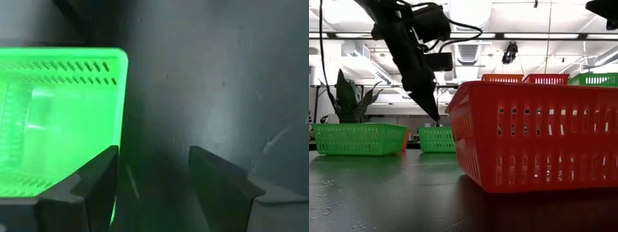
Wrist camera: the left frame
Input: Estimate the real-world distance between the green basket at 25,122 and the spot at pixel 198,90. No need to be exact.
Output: 173 mm
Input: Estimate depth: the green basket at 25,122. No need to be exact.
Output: 200 mm
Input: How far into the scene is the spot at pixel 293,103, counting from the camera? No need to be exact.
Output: 189 mm
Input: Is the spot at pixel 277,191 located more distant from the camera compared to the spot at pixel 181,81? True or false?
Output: false
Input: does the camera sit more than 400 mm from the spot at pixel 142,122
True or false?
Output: false
